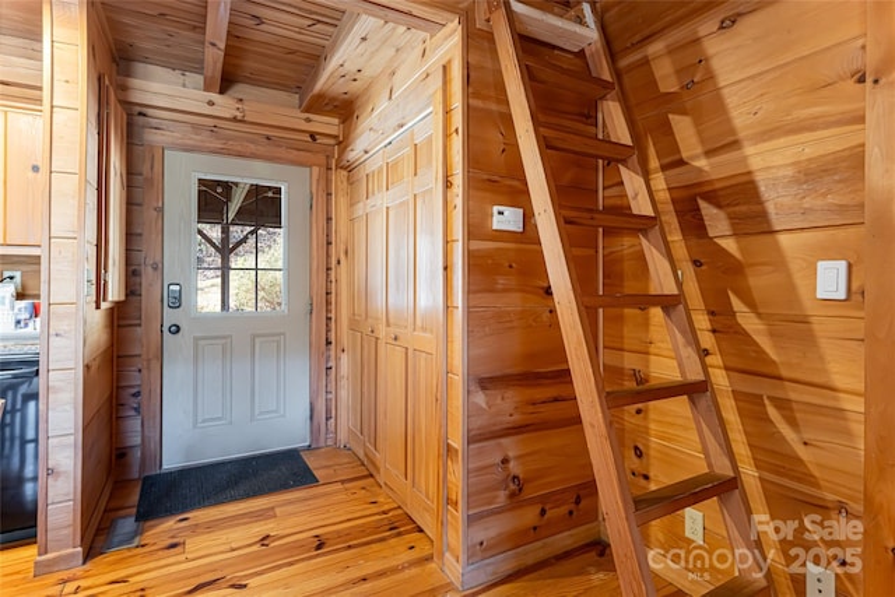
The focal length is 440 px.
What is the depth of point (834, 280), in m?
1.310
